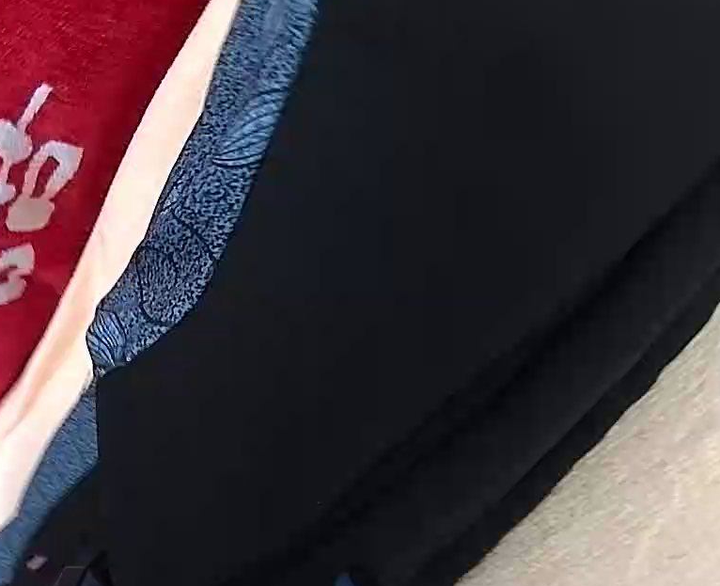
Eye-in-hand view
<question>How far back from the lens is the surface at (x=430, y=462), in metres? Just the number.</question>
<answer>0.125</answer>
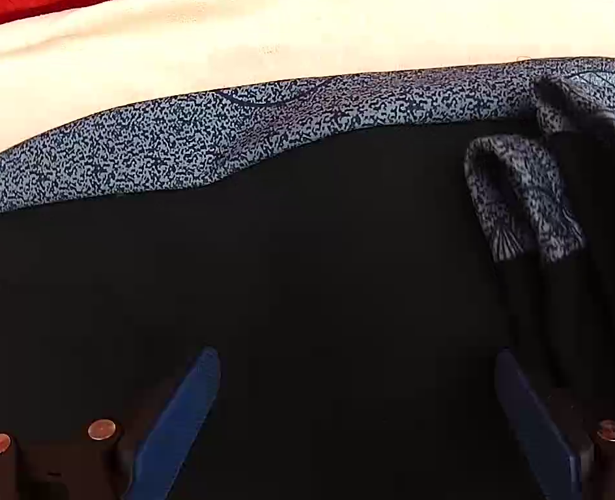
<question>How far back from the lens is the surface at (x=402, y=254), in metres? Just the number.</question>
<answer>0.131</answer>
